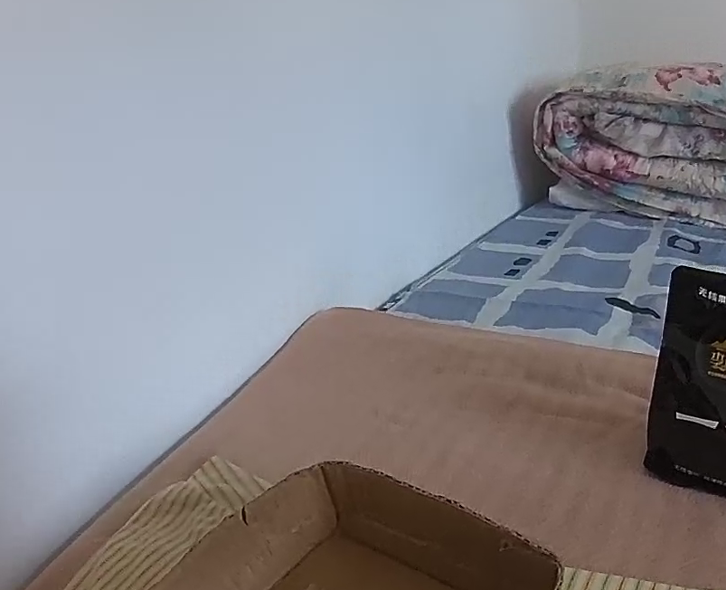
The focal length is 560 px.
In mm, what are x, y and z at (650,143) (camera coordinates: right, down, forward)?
(524, -320, 941)

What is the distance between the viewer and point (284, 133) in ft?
1.929

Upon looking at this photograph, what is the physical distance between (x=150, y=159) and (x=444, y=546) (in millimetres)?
394

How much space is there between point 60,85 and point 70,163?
66 millimetres

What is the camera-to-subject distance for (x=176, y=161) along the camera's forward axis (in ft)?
1.587

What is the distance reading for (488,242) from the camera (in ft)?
3.072

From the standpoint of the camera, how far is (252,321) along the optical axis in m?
0.579

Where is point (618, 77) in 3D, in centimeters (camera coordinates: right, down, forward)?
(45.6, -44.4, 92.9)

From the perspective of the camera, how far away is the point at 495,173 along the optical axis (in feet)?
3.386

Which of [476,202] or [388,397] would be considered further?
[476,202]

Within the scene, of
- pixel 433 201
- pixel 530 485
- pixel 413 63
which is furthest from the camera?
pixel 433 201

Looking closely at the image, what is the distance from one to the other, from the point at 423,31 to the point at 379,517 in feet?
2.358

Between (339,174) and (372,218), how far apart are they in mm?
88

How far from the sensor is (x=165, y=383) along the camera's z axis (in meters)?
0.489

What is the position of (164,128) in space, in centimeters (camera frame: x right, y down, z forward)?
(-17.8, -15.7, 46.6)

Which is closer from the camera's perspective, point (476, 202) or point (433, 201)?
point (433, 201)

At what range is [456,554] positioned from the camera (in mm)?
275

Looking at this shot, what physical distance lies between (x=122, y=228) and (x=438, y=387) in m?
0.315

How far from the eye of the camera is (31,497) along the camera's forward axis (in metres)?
0.374

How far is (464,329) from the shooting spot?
1.909 feet

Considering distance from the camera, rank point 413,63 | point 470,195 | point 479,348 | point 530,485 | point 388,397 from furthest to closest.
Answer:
1. point 470,195
2. point 413,63
3. point 479,348
4. point 388,397
5. point 530,485

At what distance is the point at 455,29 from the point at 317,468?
789mm

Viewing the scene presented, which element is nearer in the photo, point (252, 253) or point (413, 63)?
point (252, 253)
